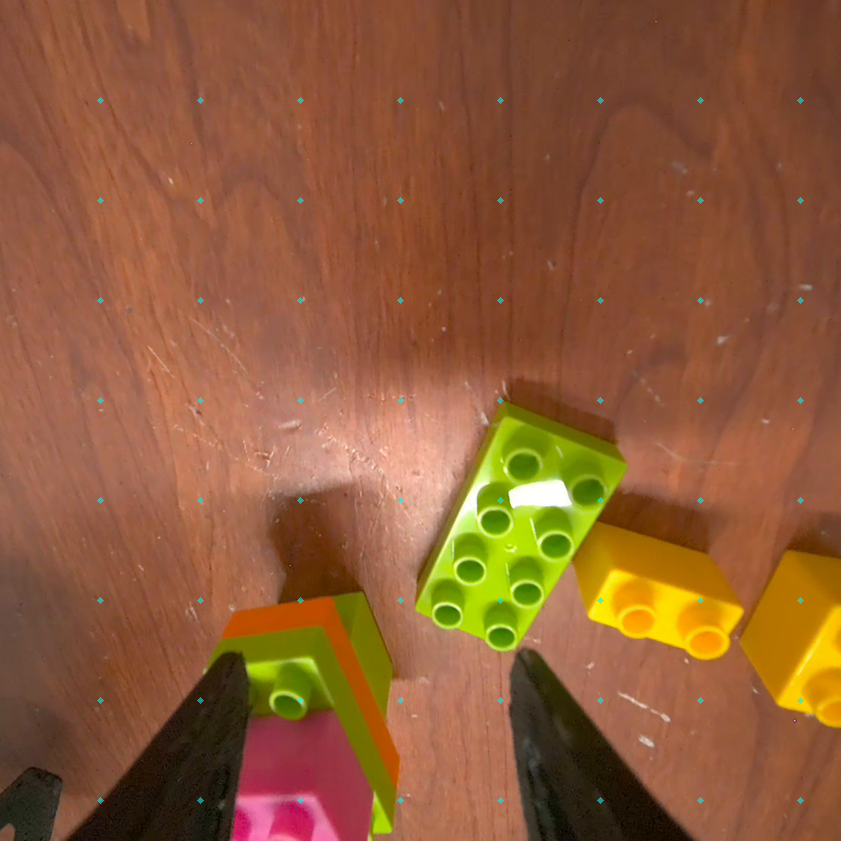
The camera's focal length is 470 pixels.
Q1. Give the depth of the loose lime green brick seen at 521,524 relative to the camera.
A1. That's 11.9 centimetres.

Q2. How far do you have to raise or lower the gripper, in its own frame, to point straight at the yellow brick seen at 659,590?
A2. 0.3 centimetres up in the wrist view.

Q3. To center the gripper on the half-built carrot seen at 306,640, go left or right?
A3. The answer is left.

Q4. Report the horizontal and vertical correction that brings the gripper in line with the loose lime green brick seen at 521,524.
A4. Roughly 3.3 centimetres to the right and 1.1 centimetres up.

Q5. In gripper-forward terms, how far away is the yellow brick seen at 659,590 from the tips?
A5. 2.1 centimetres in the pointing direction.

